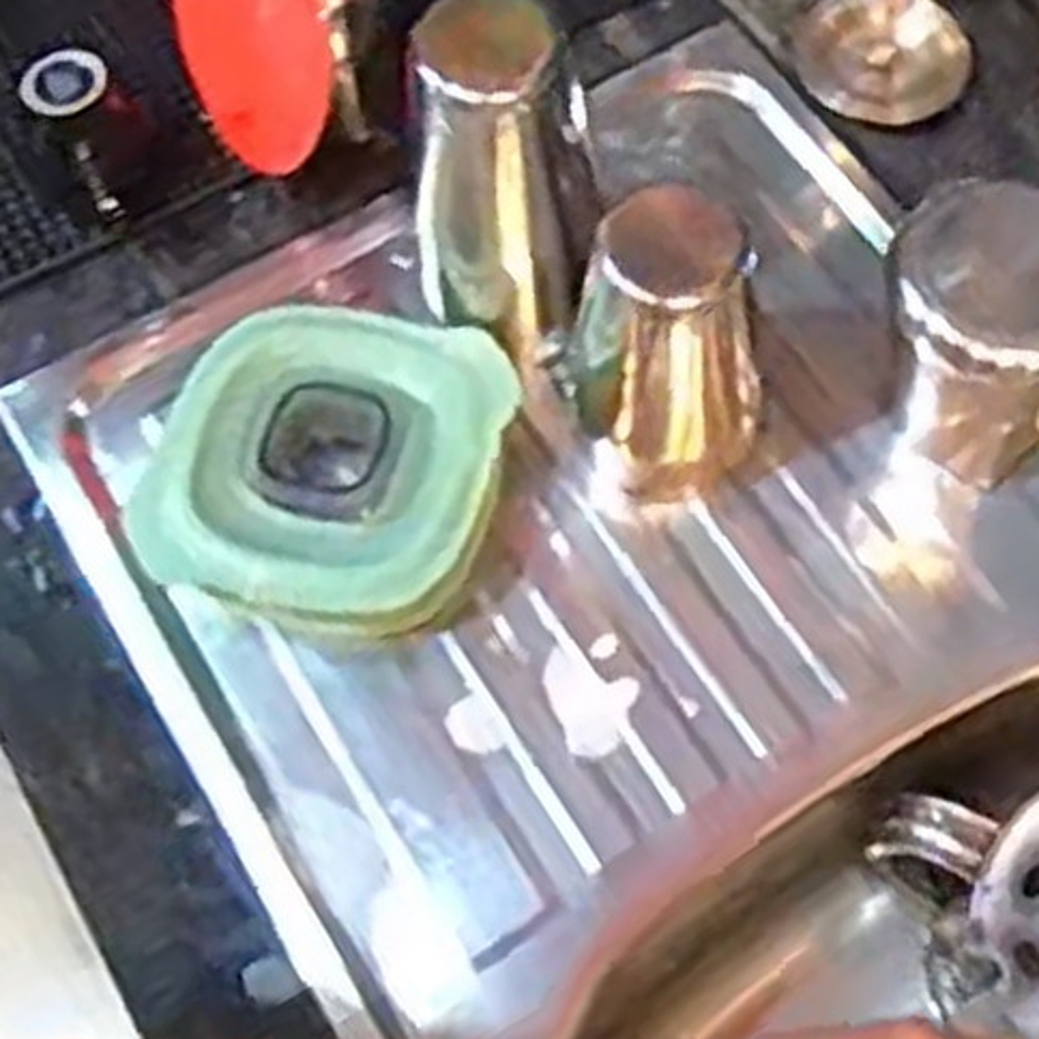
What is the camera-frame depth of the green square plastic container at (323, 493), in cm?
68.0
